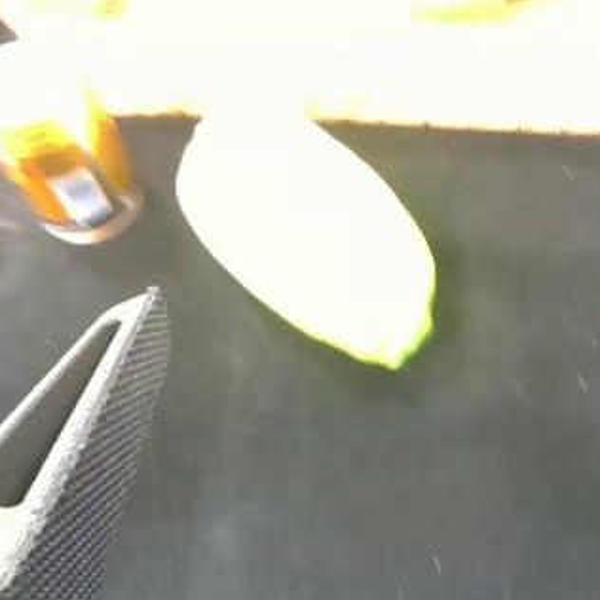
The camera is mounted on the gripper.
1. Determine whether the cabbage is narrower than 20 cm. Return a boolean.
True
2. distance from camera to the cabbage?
About 30.1 cm from the camera.
